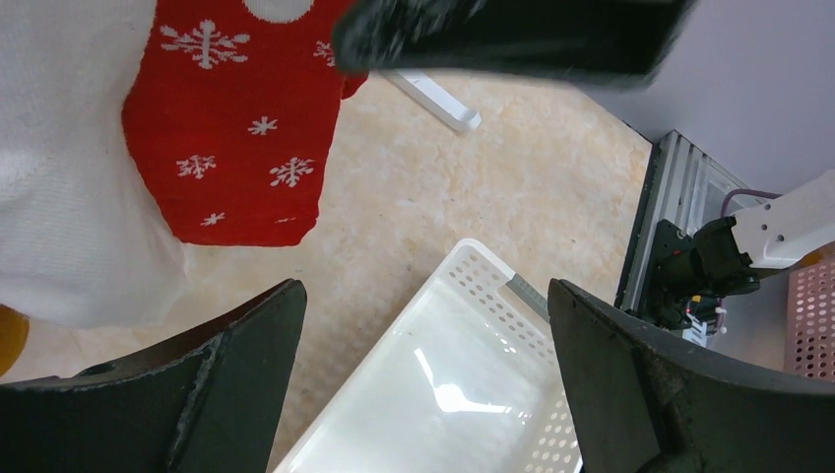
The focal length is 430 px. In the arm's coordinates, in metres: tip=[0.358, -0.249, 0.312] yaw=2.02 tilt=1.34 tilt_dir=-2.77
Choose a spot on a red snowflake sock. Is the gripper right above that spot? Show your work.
Red snowflake sock: pixel (230, 112)
Where the gripper would land: (326, 389)
Error right in the image ≈ -0.077 m
Error up in the image ≈ 0.065 m
Image right, in the arm's axes = (cos(yaw), sin(yaw)) = (cos(2.02), sin(2.02)) = (-0.434, 0.901)
Image up, in the arm's axes = (-sin(yaw), cos(yaw)) = (-0.901, -0.434)
Move = error right × image right + error up × image up = -0.077 × (-0.434, 0.901) + 0.065 × (-0.901, -0.434) = (-0.025, -0.098) m
Target = tip + move = (0.358, -0.249) + (-0.025, -0.098) = (0.333, -0.347) m
Distance to move = √((-0.025)² + (-0.098)²) = 0.101 m
Lined up (within 0.02 m)? 0.101 ≥ 0.02, so no
